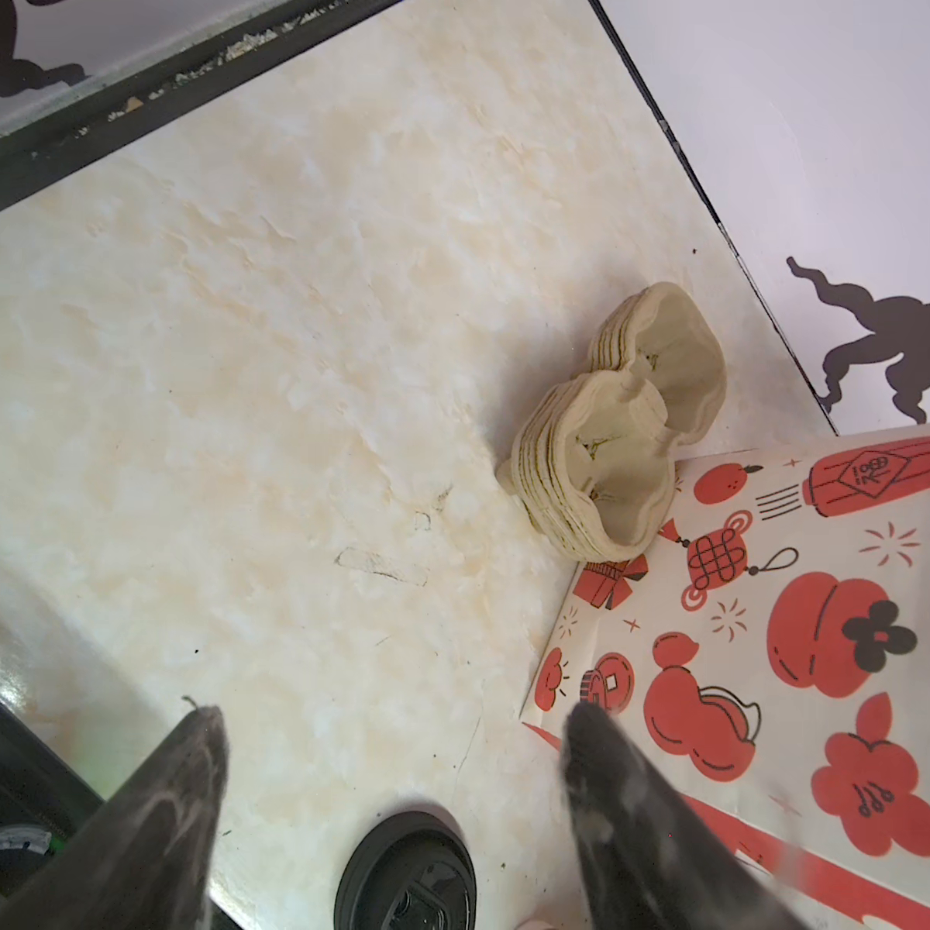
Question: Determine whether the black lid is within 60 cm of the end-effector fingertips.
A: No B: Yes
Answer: B

